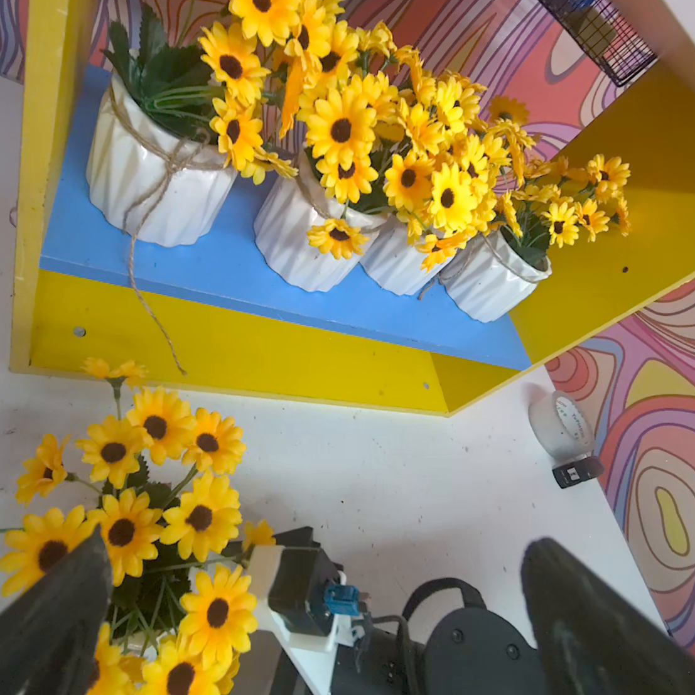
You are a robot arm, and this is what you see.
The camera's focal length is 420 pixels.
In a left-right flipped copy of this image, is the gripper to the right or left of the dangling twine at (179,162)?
Left

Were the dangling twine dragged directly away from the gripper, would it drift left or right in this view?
Left

